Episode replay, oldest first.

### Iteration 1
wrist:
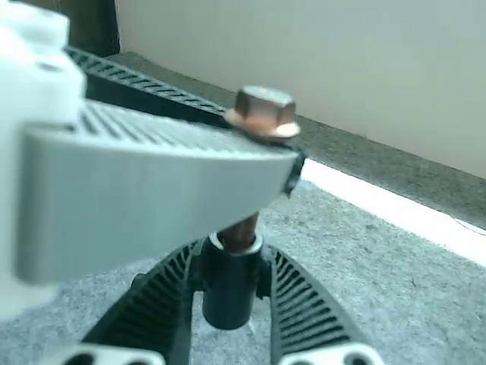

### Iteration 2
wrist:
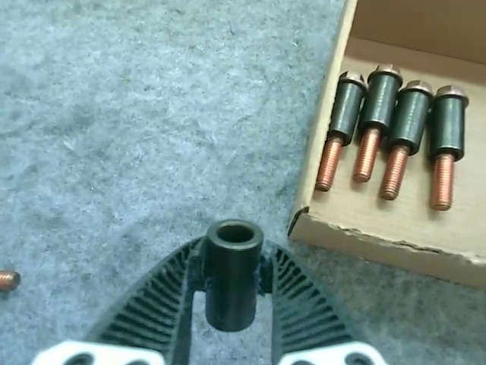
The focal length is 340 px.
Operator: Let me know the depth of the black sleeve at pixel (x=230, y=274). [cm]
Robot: 11.2 cm.
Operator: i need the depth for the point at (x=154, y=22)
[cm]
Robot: 24.1 cm.
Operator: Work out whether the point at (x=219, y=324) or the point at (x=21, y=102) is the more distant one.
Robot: The point at (x=21, y=102).
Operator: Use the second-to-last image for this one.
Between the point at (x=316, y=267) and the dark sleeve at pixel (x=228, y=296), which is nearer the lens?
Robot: The dark sleeve at pixel (x=228, y=296).
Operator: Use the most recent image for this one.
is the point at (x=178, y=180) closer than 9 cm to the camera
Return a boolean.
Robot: False
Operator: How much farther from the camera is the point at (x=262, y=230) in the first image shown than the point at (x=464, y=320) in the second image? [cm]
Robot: 12.6 cm.
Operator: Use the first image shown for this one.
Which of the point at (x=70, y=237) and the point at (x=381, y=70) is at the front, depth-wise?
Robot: The point at (x=70, y=237).
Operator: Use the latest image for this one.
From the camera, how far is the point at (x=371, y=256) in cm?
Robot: 16.8 cm.
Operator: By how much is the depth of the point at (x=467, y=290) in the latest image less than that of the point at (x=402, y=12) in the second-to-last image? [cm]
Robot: 20.6 cm.
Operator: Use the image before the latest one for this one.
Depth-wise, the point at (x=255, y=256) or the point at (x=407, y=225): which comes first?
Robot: The point at (x=255, y=256).
